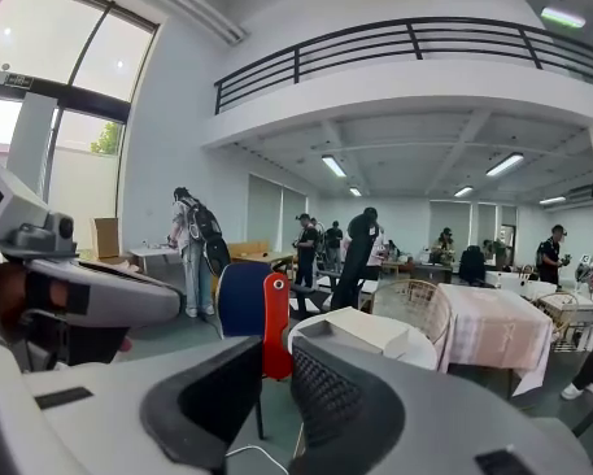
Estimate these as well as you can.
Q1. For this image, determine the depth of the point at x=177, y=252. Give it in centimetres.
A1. 205 cm or so.

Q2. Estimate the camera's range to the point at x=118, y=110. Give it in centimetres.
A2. Close to 174 cm.

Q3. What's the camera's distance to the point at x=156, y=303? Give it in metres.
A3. The camera is 0.10 m from the point at x=156, y=303.

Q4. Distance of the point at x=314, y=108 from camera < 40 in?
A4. No

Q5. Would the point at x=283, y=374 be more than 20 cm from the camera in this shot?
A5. No

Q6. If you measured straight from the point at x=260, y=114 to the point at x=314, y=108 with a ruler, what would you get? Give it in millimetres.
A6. The distance is about 743 mm.

